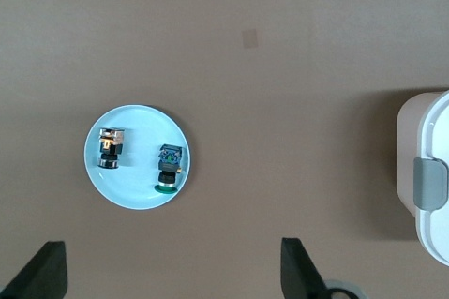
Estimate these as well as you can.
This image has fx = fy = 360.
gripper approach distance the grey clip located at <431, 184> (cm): 27.4
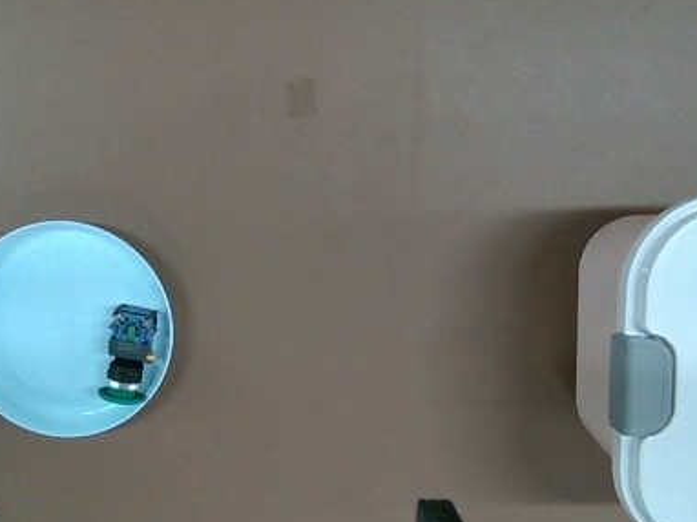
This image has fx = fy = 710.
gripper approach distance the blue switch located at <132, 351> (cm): 40.8
